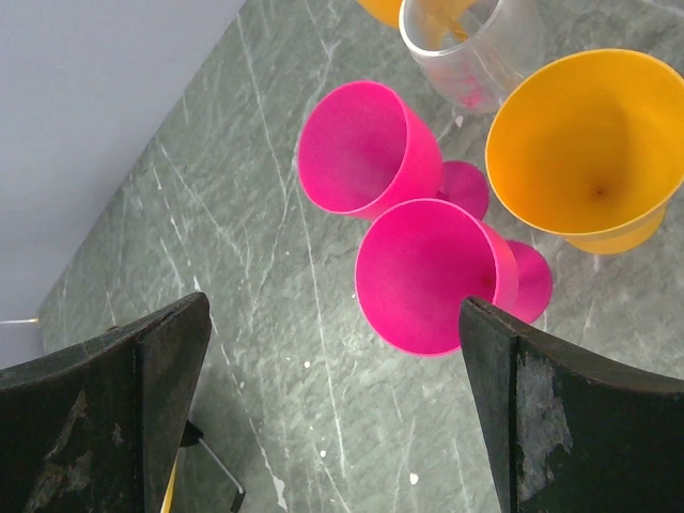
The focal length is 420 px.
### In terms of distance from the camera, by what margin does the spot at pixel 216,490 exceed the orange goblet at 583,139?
29.3 cm

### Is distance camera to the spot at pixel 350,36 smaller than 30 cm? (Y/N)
N

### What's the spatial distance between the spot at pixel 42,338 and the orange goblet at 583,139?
104.7 cm

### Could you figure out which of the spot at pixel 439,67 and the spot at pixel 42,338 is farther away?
the spot at pixel 42,338

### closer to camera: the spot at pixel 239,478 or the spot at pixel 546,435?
the spot at pixel 546,435

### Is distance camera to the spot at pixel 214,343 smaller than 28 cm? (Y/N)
N

